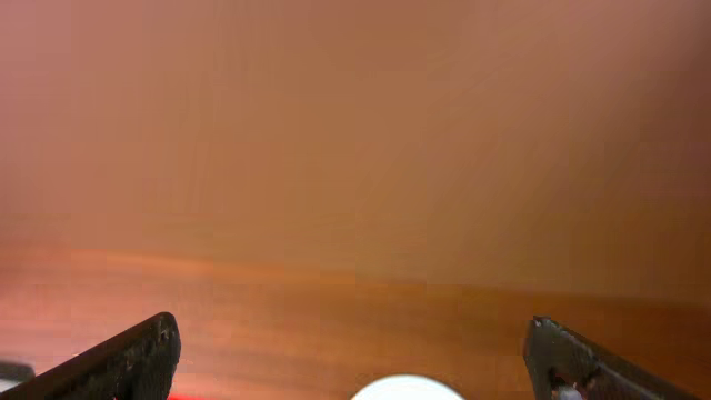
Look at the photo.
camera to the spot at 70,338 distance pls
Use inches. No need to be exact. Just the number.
22
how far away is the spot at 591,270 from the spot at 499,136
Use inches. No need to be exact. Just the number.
12
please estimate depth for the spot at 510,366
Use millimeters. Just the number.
515
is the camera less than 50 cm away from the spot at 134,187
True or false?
false
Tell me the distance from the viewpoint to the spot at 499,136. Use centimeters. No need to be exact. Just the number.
50
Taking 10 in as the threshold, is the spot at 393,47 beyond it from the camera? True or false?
true
